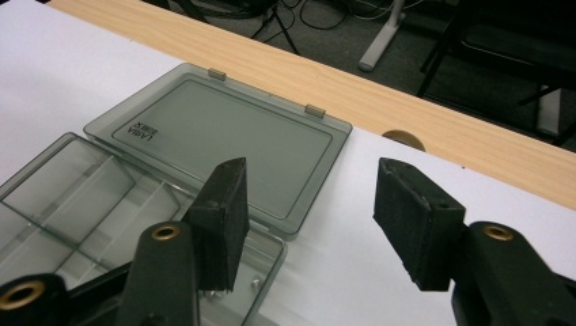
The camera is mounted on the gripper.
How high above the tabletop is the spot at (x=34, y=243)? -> around 4 cm
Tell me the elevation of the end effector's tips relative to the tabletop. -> around 13 cm
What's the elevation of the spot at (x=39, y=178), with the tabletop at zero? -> around 3 cm
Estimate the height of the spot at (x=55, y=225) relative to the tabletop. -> around 3 cm
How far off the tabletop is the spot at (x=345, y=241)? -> around 0 cm
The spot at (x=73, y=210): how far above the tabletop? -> around 3 cm
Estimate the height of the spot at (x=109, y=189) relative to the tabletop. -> around 2 cm
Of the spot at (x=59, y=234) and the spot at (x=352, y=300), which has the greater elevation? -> the spot at (x=59, y=234)
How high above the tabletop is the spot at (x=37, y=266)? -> around 2 cm
